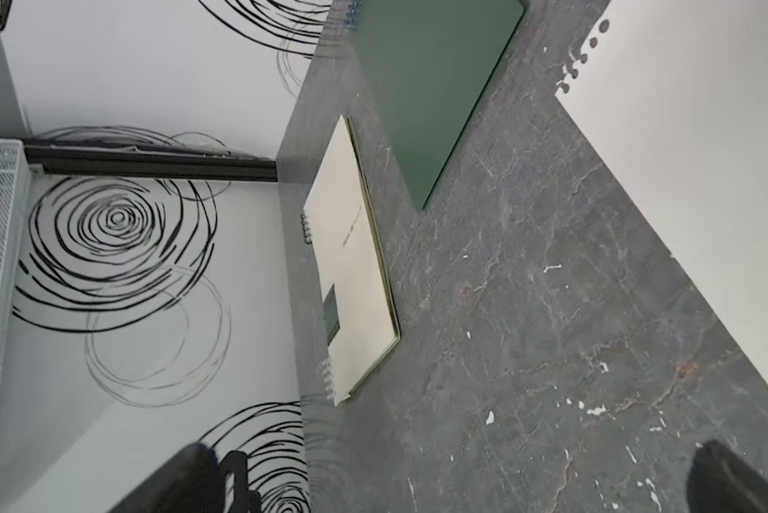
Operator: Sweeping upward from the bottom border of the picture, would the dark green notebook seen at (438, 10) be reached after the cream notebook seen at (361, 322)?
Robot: Yes.
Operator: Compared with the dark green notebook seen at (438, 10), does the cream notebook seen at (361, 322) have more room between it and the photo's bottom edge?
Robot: No.
